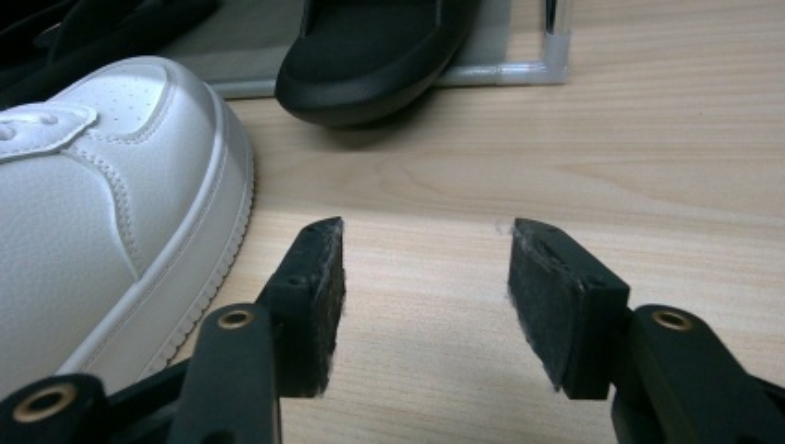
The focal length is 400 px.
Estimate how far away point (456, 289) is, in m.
0.143
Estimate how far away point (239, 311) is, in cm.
6.9
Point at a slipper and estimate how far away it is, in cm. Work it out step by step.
Pixel: (371, 50)
Opposite edges: (282, 62), (447, 62)
Apparent size = 447 - 282 = 165 px
Actual size ~ 8.4 cm
Depth = focal length * actual size / apparent size = 400 * 8.4 / 165 = 20.4 cm
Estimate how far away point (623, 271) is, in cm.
13.6
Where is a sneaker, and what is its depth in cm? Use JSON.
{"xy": [126, 161], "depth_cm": 14.1}
